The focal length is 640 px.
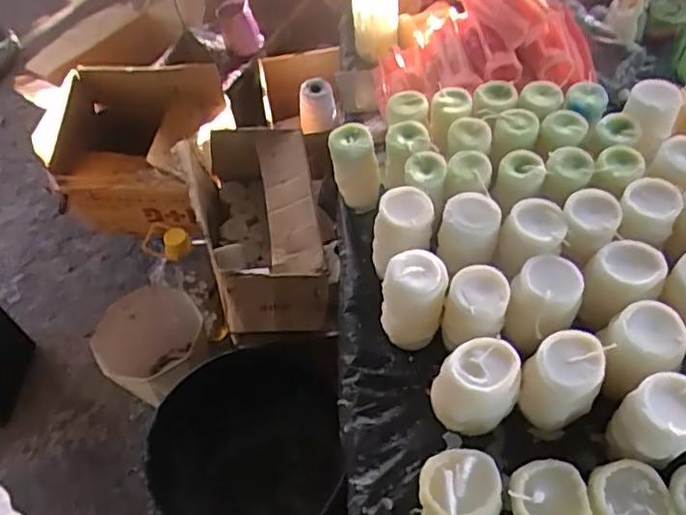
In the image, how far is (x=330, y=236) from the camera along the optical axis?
1.293m

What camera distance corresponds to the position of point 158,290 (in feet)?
4.246

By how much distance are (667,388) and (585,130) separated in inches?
13.69

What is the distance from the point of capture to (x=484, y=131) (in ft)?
2.531

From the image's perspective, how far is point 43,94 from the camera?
4.864 ft

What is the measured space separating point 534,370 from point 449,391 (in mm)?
83

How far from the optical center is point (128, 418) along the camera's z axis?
135.3cm

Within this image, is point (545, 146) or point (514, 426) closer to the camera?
point (514, 426)

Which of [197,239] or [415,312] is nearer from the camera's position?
[415,312]

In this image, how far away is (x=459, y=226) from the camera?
0.690 m

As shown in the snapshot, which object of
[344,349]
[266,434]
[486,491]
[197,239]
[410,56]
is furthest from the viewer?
[197,239]

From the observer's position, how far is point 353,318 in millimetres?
743

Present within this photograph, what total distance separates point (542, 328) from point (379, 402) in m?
0.185

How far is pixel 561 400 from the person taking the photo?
585mm

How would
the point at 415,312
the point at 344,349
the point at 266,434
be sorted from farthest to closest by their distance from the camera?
the point at 266,434 → the point at 344,349 → the point at 415,312

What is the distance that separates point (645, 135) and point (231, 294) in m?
0.640

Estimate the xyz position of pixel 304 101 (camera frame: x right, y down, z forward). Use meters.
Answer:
(-0.092, -0.377, 1.564)

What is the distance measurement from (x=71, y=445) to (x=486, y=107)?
109.9cm

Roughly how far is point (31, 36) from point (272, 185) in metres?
1.628

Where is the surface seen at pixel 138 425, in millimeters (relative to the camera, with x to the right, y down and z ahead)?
(-429, 352, 1350)

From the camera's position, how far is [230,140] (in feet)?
4.288

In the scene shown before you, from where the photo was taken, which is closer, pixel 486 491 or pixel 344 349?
pixel 486 491

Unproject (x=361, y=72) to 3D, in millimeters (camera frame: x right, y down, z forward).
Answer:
(30, -294, 1026)
